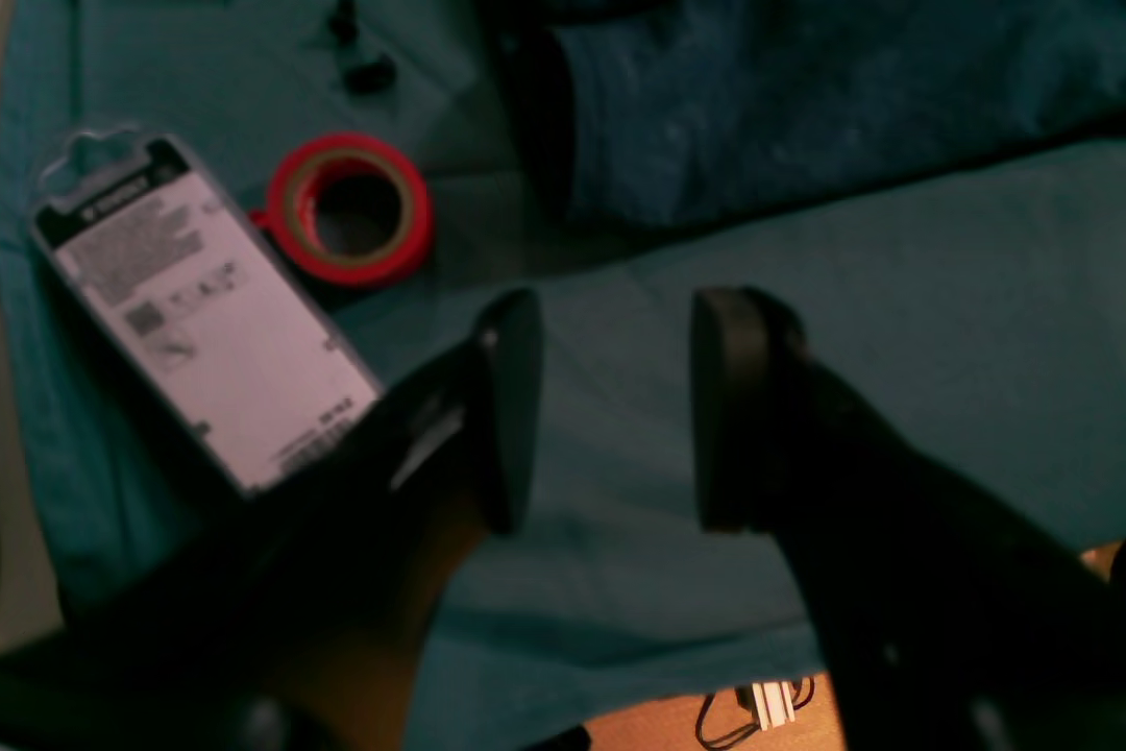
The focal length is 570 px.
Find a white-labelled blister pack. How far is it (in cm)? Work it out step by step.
Position in the image: (203, 311)
Endpoints: (128, 358), (266, 246)
Size in pixels = sqrt((266 - 128)^2 + (358 - 246)^2) = 178 px
Physical size ≈ 4.8 cm
Depth = focal length * physical size / size in pixels = 570 * 4.8 / 178 = 15.4 cm
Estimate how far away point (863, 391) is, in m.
0.213
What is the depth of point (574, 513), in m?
0.194
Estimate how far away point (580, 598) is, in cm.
19.2
